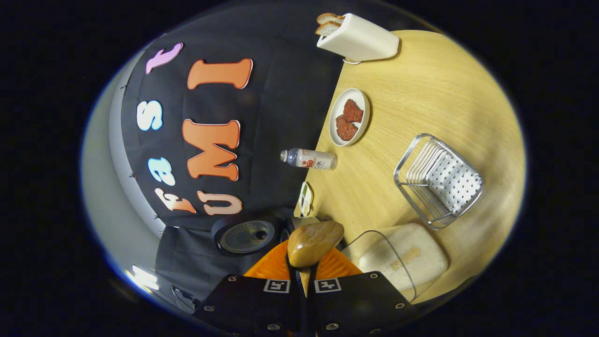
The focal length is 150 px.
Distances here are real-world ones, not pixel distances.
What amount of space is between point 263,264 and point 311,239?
0.04m

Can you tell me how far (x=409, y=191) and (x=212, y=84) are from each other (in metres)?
0.75

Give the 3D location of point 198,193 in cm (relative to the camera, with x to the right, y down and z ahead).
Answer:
(-63.2, 14.9, 76.4)

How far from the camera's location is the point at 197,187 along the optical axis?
2.431ft

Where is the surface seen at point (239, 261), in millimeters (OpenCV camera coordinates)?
(-480, 796, 901)

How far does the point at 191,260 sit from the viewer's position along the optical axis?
76.0 cm

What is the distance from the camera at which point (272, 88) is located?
1.684 ft

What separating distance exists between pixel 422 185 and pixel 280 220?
39.6 centimetres

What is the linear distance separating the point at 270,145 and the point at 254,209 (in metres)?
0.52

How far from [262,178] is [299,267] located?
73.2 centimetres

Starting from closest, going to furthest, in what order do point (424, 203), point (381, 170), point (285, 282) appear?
point (285, 282) → point (424, 203) → point (381, 170)

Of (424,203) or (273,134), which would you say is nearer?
(424,203)

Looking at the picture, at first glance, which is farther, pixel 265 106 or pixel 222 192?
pixel 222 192

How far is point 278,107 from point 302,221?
0.50 m

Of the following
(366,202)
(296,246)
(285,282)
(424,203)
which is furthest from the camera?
(366,202)

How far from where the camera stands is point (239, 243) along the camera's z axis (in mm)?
416

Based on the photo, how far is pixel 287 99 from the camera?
55.5 centimetres

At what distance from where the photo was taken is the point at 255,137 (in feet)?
2.11

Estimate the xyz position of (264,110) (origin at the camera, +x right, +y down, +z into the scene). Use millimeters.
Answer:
(-155, -291, 570)

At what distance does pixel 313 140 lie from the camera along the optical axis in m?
0.70

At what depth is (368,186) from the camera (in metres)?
0.33

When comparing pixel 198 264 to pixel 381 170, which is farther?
pixel 198 264

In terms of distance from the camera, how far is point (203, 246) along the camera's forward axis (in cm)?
84.0
